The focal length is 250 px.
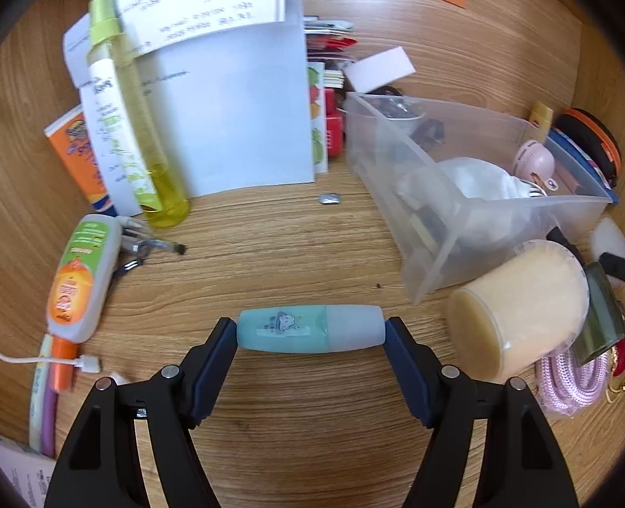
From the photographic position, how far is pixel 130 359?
121 millimetres

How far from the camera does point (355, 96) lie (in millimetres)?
173

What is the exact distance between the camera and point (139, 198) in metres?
0.171

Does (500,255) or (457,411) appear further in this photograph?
(500,255)

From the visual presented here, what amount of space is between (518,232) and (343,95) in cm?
19.7

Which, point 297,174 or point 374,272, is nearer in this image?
point 374,272

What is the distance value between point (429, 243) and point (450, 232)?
0.073ft

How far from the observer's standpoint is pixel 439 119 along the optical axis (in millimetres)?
207

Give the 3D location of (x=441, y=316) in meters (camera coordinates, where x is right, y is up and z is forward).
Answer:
(0.078, -0.038, 0.135)

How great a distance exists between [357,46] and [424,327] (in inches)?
12.20

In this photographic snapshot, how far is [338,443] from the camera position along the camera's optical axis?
0.312ft

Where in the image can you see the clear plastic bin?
(433, 254)

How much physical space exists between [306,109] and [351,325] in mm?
162

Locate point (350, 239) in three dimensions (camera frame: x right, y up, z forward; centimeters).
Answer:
(2.7, 1.0, 17.8)

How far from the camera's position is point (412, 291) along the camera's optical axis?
142 mm

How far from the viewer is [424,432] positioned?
9.3cm

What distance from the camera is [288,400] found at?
11.1 cm

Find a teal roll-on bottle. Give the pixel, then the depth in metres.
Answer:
(309, 328), 0.103 metres

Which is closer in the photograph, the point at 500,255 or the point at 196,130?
the point at 500,255

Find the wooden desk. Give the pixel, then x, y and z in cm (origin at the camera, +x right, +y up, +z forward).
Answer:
[290, 254], at (-1.5, 0.0, 17.2)
